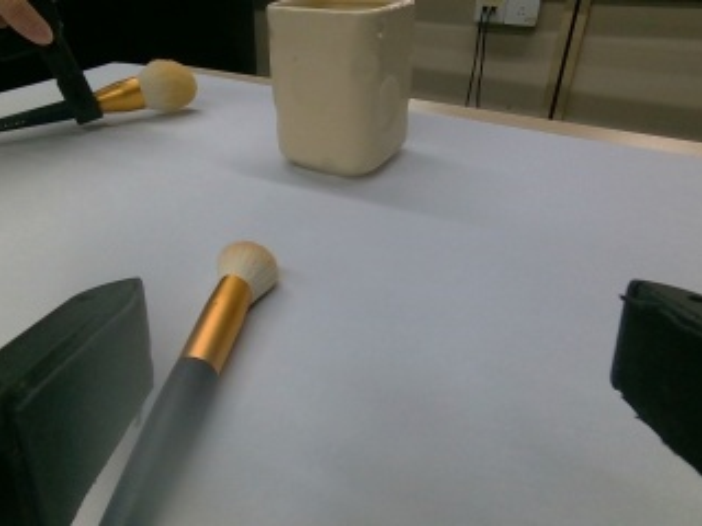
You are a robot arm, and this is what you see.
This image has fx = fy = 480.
Please determine how far apart the brush at (202, 351) and the cream square cup at (341, 84) are. Give it in centimeters. A rough figure will do. Number only.
19
Distance between pixel (545, 362) and pixel (549, 220) please
Give it in centimeters. A rough figure will do. Number only.
12
distance from camera to the brush at (202, 351) (centimeters)? A rough figure will do. Number only.
18
At what distance from the camera does the cream square cup at (341, 84) appear (centimeters)? A rough figure will do. Number only.
30
Is pixel (632, 106) or is pixel (389, 242) the farther one from the camera?
pixel (632, 106)
